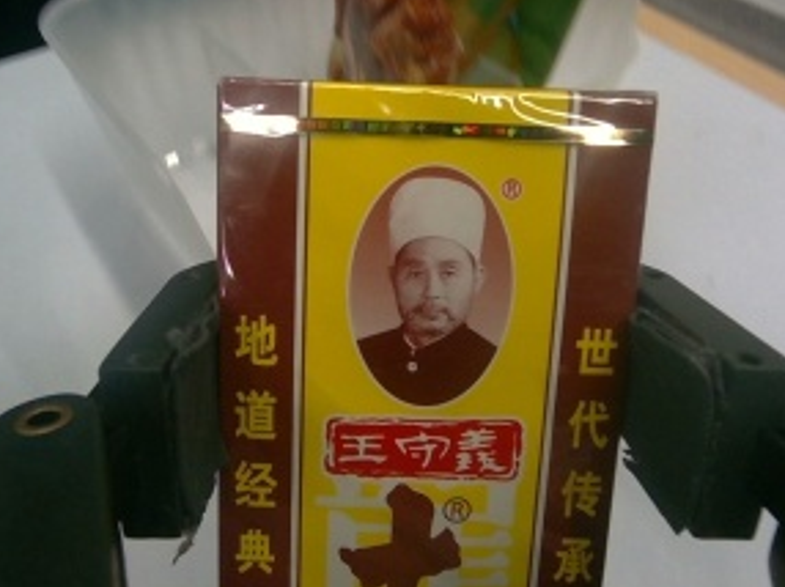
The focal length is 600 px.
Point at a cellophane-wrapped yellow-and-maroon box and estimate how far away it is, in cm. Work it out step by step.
Pixel: (432, 207)
Edge pixels: (222, 336), (623, 347)
Size in the image = sqrt((623 - 222)**2 + (347 - 336)**2) = 401 px
Real size ~ 5.5 cm
Distance from the camera = focal length * real size / size in the image = 600 * 5.5 / 401 = 8.2 cm
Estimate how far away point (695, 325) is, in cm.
7.6
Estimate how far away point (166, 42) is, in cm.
27.1
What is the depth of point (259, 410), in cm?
8.3
